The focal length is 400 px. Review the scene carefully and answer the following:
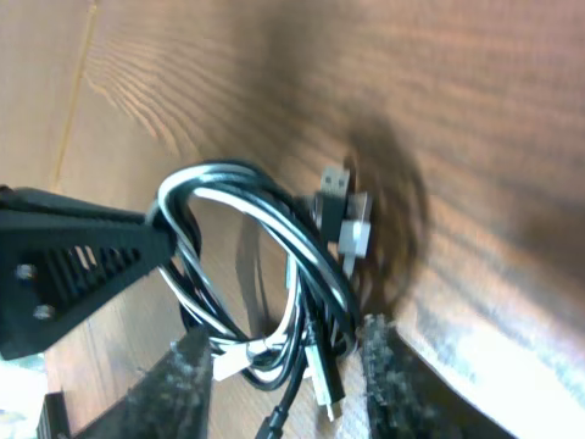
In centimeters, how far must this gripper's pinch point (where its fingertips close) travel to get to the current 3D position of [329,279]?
5.0

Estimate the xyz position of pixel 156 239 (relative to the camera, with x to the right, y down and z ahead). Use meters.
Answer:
(-0.064, 0.009, 0.185)

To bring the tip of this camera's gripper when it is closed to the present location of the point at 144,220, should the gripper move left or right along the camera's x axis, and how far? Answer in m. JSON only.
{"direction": "left", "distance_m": 0.070}

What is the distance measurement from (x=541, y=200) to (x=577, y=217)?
0.010 metres

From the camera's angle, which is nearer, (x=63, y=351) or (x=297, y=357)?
(x=297, y=357)

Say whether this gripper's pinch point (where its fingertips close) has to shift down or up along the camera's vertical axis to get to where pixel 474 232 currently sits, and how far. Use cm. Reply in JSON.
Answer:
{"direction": "up", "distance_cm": 3.0}

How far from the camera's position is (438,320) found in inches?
5.50

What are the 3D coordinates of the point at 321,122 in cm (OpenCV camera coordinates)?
(1.4, -4.8, 19.7)

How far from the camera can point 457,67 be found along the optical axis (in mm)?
145

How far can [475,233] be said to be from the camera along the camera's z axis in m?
0.133

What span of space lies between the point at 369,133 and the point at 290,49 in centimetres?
8.5

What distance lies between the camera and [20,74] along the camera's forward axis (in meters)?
0.679

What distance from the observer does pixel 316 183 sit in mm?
195

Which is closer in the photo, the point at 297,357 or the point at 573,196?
the point at 573,196

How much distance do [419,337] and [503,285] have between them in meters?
0.035

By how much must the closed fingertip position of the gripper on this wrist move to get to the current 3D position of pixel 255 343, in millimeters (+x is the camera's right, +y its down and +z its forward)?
(-14, 24, 91)

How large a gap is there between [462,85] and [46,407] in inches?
24.19

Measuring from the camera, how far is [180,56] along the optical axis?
1.129 feet

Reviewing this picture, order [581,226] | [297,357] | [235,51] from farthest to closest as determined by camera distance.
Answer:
[235,51]
[297,357]
[581,226]

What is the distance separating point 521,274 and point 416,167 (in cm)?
5.3

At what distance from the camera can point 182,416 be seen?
0.225ft

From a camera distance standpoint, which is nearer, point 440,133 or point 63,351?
point 440,133

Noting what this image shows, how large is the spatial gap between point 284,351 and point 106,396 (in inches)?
12.37

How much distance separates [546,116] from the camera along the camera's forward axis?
0.121m

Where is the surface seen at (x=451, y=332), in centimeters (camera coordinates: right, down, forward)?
(5.4, 3.8, 13.5)

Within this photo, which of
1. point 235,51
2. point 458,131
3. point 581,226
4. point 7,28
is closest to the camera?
point 581,226

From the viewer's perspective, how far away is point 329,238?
0.167 metres
